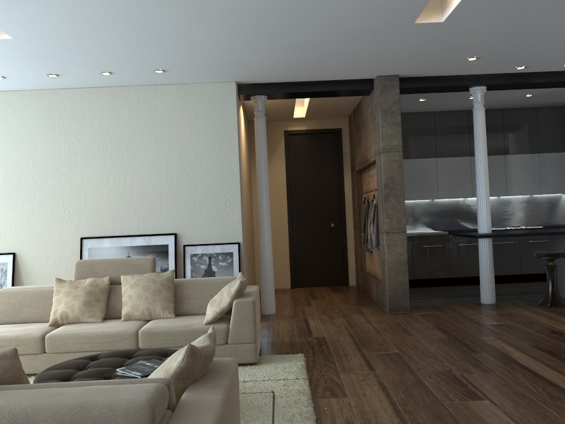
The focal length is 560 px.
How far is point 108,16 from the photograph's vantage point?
4.64 meters

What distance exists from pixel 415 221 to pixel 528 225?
75.8 inches

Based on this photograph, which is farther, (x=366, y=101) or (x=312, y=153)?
(x=312, y=153)

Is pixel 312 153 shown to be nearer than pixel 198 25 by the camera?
No

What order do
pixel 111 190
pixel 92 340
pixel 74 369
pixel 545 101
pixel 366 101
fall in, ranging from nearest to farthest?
1. pixel 74 369
2. pixel 92 340
3. pixel 111 190
4. pixel 366 101
5. pixel 545 101

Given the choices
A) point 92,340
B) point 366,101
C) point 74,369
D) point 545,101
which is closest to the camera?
point 74,369

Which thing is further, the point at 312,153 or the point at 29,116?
the point at 312,153

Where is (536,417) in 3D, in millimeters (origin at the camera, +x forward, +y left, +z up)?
(3356, -1531, -1238)

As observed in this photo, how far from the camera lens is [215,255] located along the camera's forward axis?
693cm

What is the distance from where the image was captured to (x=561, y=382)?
400 cm

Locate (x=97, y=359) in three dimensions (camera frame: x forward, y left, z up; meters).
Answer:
(3.92, 1.29, -1.03)

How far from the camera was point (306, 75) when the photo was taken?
6.84 m

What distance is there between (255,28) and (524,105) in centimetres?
619

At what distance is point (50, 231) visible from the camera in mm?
6964

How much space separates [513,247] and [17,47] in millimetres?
7787

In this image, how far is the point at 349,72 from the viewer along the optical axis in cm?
678

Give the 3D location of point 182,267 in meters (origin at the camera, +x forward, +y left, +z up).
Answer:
(6.97, 1.24, -0.69)

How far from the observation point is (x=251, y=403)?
3.81 m

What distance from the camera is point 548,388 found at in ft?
12.7

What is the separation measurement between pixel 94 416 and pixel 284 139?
8.35 metres

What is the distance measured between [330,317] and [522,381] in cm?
315

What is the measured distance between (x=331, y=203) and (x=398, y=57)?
4.13 m

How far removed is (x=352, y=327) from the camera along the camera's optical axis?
6271mm
